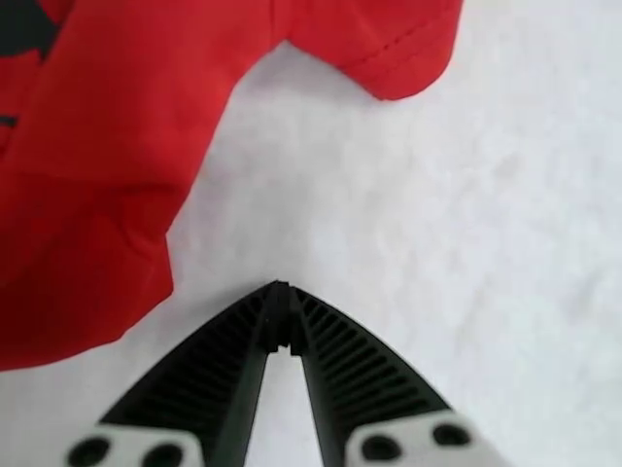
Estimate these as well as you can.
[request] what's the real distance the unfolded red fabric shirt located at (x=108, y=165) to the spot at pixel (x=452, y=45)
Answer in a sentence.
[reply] That's roughly 3.5 inches.
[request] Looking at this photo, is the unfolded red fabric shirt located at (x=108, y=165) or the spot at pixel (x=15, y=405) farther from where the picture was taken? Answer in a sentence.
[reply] I'd go with the spot at pixel (x=15, y=405).
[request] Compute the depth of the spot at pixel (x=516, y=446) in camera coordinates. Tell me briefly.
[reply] Around 5.3 inches.
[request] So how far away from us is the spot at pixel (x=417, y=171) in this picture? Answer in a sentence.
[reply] I'd estimate 4.8 inches.
